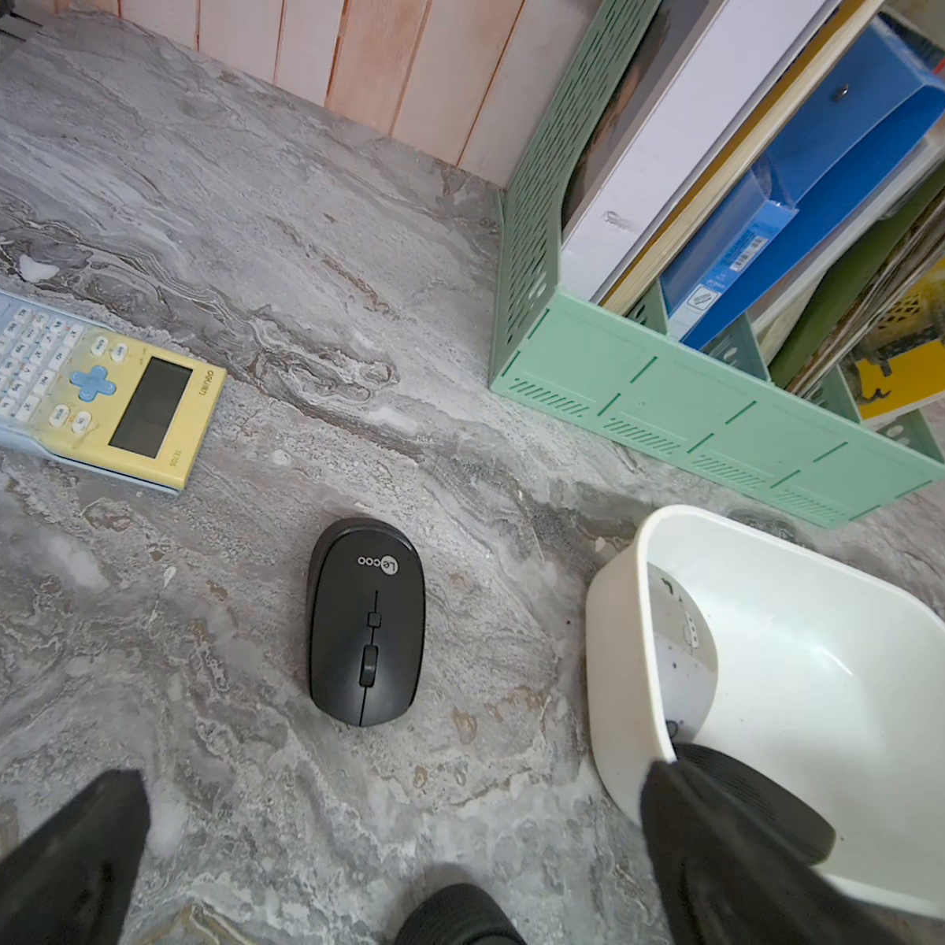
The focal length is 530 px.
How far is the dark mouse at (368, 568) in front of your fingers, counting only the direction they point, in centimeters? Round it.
15 centimeters
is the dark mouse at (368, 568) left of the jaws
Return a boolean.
true
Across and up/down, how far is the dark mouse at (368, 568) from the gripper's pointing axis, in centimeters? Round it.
left by 1 centimeter / down by 6 centimeters
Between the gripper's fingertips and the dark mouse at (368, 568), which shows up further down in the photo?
the gripper's fingertips
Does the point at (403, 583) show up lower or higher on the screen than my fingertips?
higher
